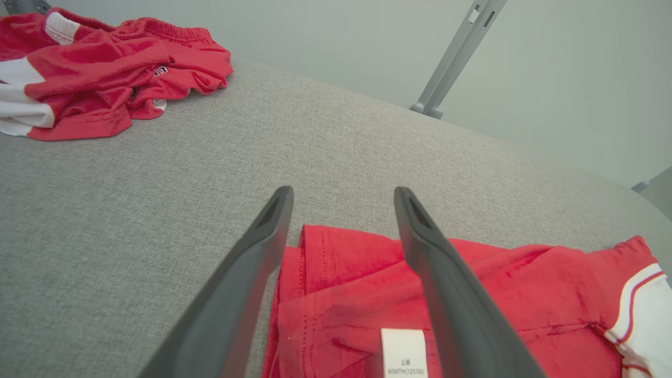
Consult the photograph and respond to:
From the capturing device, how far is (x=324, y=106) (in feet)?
1.040

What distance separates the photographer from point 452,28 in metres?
0.580

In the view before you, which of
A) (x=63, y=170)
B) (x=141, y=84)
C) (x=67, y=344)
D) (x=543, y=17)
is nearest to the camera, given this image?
(x=67, y=344)

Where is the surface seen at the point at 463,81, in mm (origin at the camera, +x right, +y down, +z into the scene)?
(332, -257, 659)

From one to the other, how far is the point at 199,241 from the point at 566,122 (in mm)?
963

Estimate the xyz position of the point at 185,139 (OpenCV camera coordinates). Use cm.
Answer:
(-12.9, -3.6, 22.0)

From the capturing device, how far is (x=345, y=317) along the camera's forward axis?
136 mm

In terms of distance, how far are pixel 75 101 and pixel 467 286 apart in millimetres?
293

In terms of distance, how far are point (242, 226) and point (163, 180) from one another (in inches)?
2.75

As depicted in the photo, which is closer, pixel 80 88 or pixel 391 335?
pixel 391 335

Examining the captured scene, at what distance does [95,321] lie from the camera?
12.8 cm

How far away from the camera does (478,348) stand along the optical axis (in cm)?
5.5

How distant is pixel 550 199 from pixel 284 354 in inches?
14.44

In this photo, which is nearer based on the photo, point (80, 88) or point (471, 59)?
point (80, 88)

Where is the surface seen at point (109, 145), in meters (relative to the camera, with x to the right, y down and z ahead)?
(-0.177, -0.028, 0.196)

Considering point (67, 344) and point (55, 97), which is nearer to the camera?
point (67, 344)

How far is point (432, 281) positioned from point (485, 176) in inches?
11.09

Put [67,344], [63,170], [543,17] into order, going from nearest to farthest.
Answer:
[67,344] < [63,170] < [543,17]

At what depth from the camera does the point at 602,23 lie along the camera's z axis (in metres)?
0.537

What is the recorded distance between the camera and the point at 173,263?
0.156 meters

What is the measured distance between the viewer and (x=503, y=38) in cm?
58.4

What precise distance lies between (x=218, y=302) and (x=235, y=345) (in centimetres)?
1.1

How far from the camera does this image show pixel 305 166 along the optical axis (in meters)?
0.236
